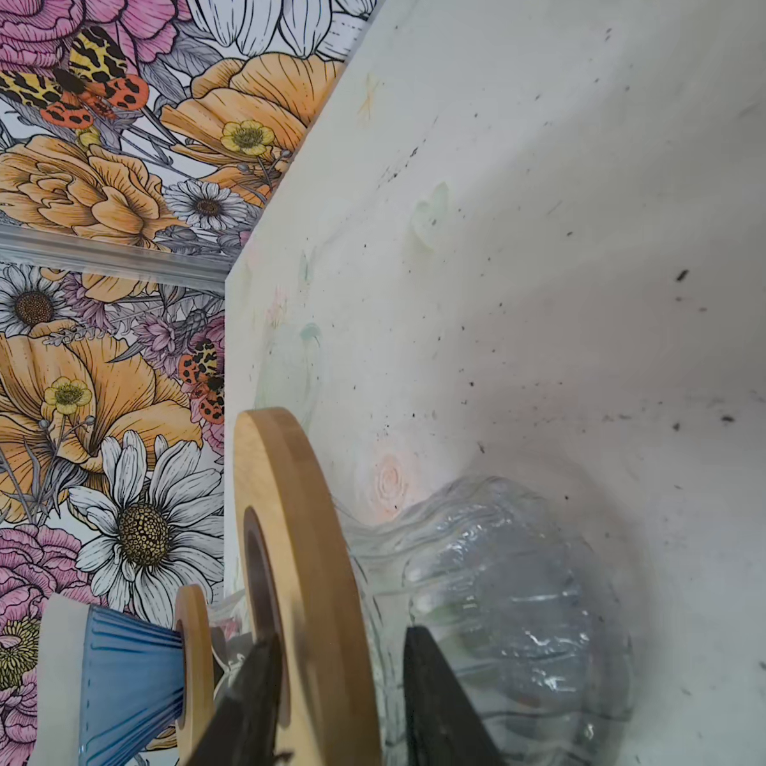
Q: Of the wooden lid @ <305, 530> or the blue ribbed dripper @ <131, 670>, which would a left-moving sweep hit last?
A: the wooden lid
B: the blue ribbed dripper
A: B: the blue ribbed dripper
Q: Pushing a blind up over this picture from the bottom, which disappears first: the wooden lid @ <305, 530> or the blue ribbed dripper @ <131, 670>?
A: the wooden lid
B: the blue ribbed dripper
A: B: the blue ribbed dripper
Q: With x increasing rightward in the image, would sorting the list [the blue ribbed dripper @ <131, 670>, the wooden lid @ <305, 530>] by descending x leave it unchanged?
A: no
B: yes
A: A: no
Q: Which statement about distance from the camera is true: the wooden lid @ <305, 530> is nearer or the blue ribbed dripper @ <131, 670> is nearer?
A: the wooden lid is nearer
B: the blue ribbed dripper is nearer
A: A: the wooden lid is nearer
